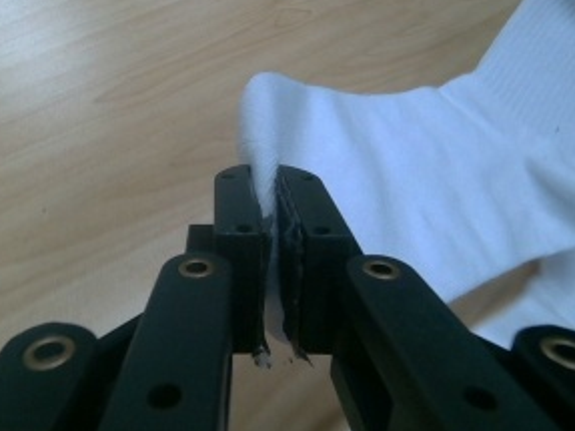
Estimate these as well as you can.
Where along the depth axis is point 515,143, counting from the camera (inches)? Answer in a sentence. Point 515,143 sits 8.2 in from the camera.
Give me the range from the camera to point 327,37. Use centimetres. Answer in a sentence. From where the picture was taken, point 327,37 is about 27.8 cm away.
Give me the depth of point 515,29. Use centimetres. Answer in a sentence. Looking through the camera, point 515,29 is about 22.5 cm away.
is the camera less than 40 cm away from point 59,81 yes
